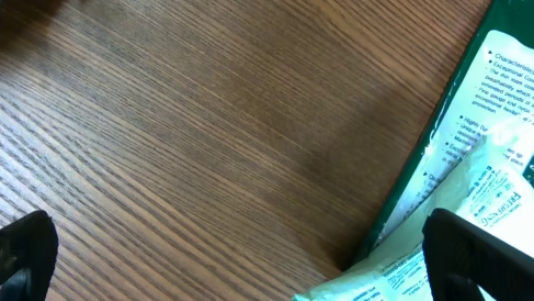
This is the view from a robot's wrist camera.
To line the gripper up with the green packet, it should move 0.137 metres to the right and 0.006 metres up.
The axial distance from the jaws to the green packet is 0.091 metres.
